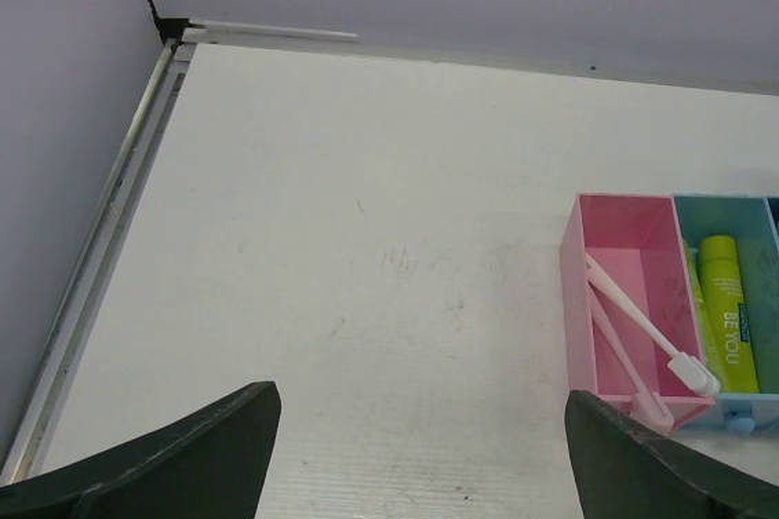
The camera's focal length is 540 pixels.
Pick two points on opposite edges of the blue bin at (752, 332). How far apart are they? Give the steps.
Physical span ~ 17.6 cm
Opposite edges: (744, 197), (758, 428)
Span in the image = sqrt((758 - 744)**2 + (428 - 197)**2) = 231 px
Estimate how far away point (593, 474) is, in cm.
12.3
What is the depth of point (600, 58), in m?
0.583
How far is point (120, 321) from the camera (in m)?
0.423
